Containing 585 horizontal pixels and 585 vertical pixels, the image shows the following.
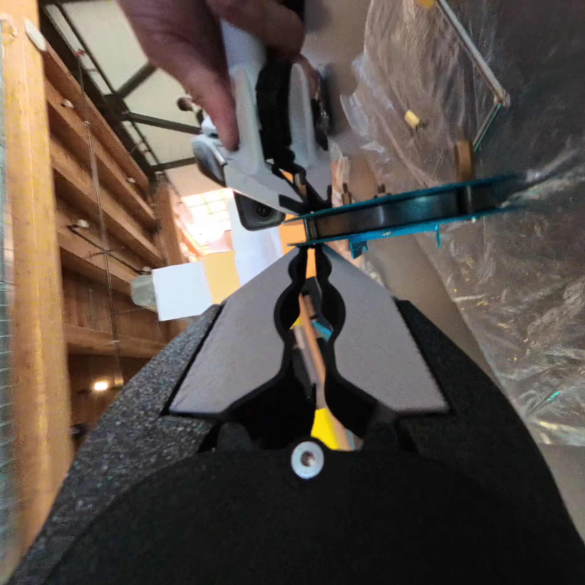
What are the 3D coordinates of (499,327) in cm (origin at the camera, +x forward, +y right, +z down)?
(17.9, 13.5, 2.1)

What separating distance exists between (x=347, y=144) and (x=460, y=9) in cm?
18.5

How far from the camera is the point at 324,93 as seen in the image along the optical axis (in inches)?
13.07

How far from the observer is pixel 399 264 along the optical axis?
0.284 meters

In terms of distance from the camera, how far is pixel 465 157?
0.480 ft

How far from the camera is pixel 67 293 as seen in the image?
4.124 meters

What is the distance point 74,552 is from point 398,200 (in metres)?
0.119

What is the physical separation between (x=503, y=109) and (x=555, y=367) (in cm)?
13.8

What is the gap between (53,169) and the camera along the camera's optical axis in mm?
4011

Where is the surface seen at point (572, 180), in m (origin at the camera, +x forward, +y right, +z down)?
(0.111, 0.120, -0.048)

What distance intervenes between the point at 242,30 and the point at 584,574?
0.227 meters

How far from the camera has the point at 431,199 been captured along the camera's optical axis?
0.106m

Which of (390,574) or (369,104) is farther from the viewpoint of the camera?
(369,104)

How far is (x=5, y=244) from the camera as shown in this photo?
2.558m

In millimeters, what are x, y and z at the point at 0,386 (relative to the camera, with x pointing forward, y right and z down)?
(2321, -2071, 652)

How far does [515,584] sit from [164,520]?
0.050 meters

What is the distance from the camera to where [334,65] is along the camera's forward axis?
0.290 metres

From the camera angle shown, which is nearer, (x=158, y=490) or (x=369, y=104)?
(x=158, y=490)

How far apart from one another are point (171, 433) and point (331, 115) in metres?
0.374

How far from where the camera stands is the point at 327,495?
0.050 m
